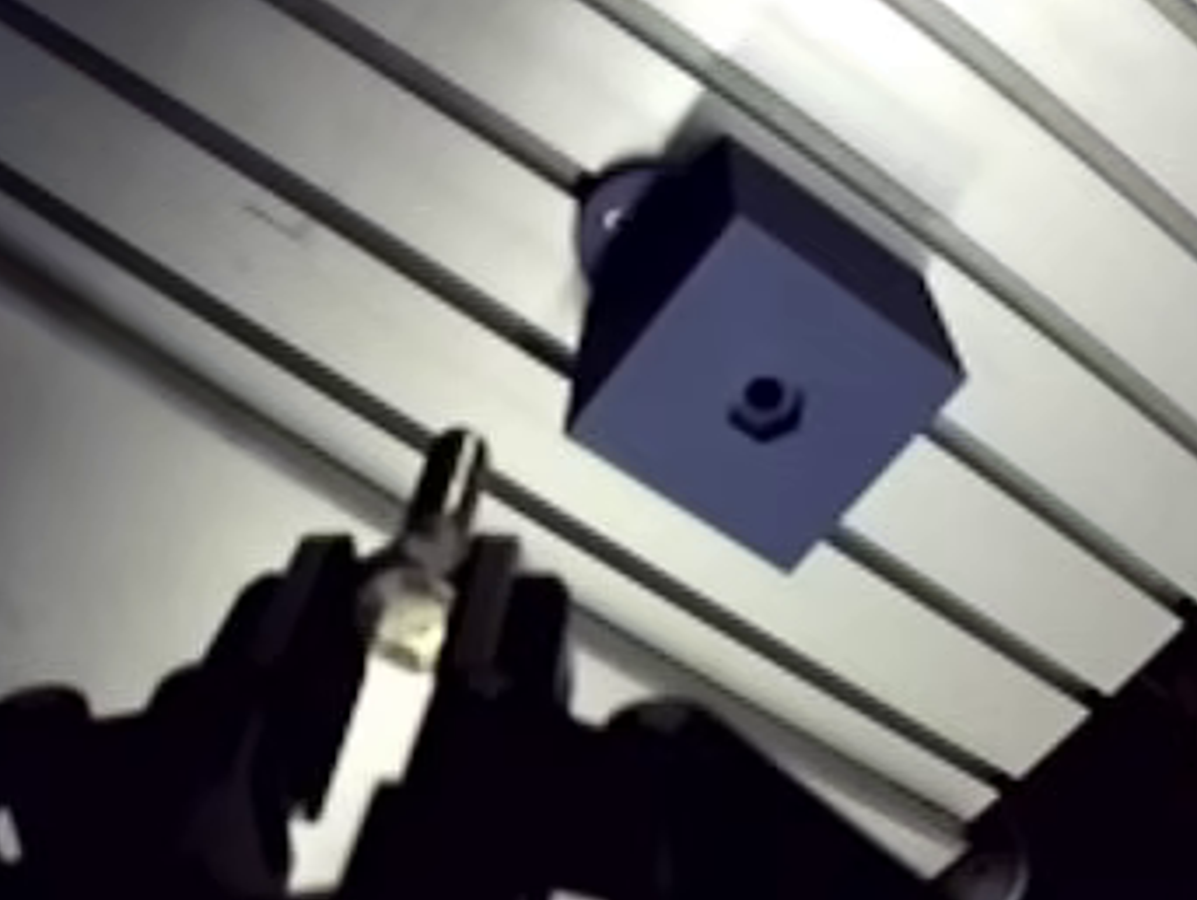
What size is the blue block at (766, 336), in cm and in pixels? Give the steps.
True size ~ 8.6 cm
Edges: (658, 489), (845, 226)
Apparent size = sqrt((845 - 658)**2 + (489 - 226)**2) = 323 px
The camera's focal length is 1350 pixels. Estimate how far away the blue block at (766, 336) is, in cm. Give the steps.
Distance from the camera = focal length * true size / apparent size = 1350 * 8.6 / 323 = 35.9 cm
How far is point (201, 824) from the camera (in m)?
0.11
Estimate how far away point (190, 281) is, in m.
0.41
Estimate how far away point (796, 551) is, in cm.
36.2
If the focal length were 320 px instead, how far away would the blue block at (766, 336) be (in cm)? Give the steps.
Distance from the camera = focal length * true size / apparent size = 320 * 8.6 / 323 = 8.5 cm
